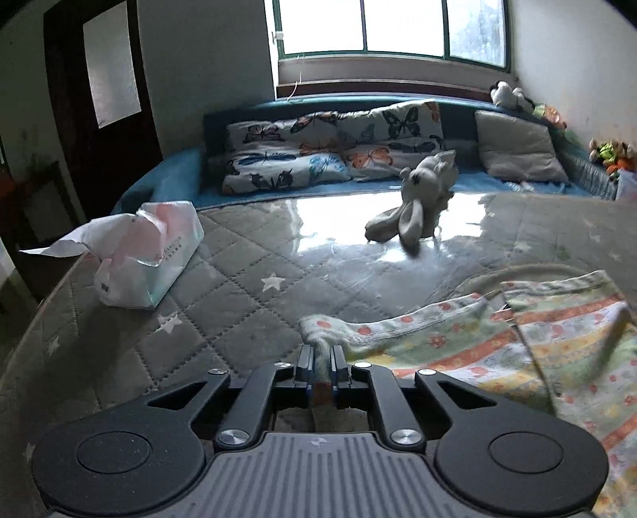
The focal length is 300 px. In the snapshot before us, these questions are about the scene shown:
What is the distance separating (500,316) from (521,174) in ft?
5.163

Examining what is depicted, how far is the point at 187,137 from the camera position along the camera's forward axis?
4.989ft

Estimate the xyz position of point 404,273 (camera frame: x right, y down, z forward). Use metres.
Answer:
(0.076, -0.006, 0.261)

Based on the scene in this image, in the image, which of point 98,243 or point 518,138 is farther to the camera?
point 518,138

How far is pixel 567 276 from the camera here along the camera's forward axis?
0.784ft

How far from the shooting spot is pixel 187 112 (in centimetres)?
142.7

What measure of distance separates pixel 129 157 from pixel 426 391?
91.18 inches

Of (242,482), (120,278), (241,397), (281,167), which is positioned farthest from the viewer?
(281,167)

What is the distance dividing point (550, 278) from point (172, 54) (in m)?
1.965

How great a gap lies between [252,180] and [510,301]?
122.9 centimetres

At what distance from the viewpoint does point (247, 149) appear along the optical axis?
137.2cm

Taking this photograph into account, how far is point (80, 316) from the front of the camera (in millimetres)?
244

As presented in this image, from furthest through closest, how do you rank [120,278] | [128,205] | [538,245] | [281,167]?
[281,167], [128,205], [538,245], [120,278]

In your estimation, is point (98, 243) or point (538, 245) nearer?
point (98, 243)

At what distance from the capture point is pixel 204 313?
239mm

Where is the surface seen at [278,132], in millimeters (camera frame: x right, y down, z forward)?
(-214, -752, 1364)

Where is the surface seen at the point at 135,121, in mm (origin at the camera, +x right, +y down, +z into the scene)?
(-1277, -1095, 1528)

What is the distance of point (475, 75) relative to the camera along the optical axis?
1762 millimetres

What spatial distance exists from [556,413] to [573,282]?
0.566ft

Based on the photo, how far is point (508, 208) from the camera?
35.7 centimetres

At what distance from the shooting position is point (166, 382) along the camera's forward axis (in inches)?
7.32

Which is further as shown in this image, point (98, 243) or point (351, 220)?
point (351, 220)

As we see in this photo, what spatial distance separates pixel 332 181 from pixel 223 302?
3.748 ft
